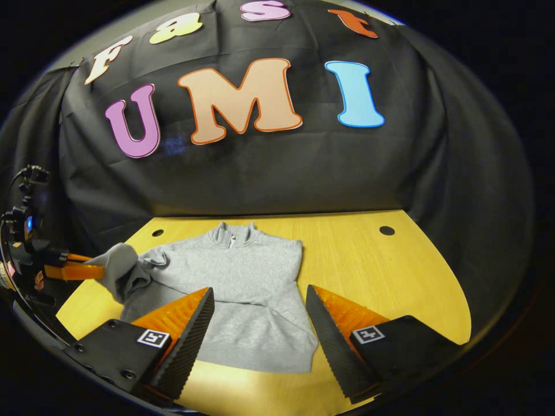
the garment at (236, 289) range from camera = 0.358 metres
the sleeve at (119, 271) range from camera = 0.288 metres
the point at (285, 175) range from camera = 0.611 metres
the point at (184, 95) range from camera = 0.447 metres
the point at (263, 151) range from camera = 0.574 metres
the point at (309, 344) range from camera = 0.233 metres
